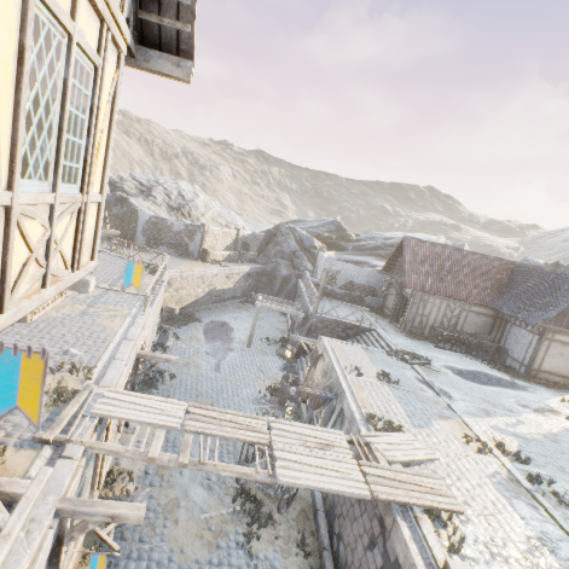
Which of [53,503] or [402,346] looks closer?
[53,503]

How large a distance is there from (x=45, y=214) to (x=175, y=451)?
1169 centimetres

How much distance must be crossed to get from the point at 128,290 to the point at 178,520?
11.9m

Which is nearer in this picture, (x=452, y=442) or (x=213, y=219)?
(x=452, y=442)

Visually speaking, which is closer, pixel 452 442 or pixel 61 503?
pixel 61 503

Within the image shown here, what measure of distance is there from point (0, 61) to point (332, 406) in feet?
46.9

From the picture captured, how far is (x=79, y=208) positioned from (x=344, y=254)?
4121 centimetres

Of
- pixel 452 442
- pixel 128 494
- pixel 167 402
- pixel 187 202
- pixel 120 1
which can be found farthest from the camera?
pixel 187 202

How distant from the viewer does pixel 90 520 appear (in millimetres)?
5918

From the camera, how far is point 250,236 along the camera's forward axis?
42243mm

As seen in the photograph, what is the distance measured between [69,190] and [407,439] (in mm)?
10822

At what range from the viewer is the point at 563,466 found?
12.4m

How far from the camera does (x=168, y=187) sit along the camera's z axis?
43291mm

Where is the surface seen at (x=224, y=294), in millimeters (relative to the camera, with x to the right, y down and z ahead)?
(-5386, 938, 33549)

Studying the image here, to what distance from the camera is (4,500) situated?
565 cm

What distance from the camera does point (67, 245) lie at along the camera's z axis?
167 inches

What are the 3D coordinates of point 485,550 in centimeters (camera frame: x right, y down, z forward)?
(395, 530, 775)

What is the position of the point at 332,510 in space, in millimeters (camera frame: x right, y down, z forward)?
(1386, 6639, 11132)

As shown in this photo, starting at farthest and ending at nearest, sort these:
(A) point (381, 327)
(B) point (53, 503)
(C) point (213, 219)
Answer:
(C) point (213, 219) → (A) point (381, 327) → (B) point (53, 503)

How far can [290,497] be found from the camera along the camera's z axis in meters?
11.5

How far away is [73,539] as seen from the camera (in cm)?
597

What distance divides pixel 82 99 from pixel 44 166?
3.61 feet

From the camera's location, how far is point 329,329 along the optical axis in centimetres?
2471
